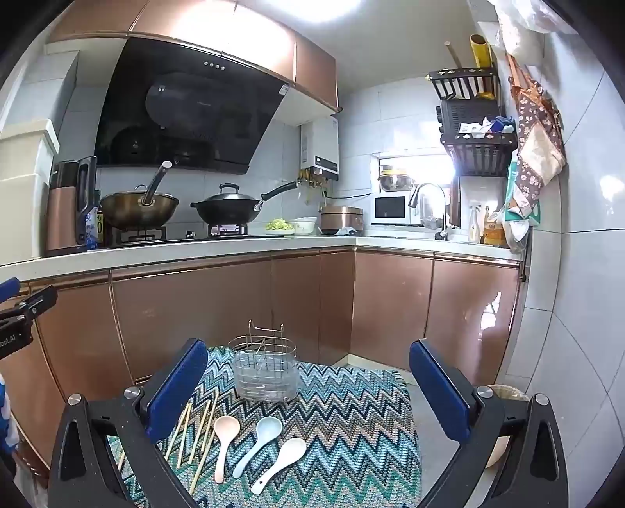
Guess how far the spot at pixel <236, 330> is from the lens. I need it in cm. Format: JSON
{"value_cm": 79.9}
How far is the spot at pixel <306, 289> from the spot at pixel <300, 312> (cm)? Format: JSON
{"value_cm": 10.6}
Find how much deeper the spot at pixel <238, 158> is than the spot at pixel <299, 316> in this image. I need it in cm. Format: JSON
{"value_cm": 16.7}
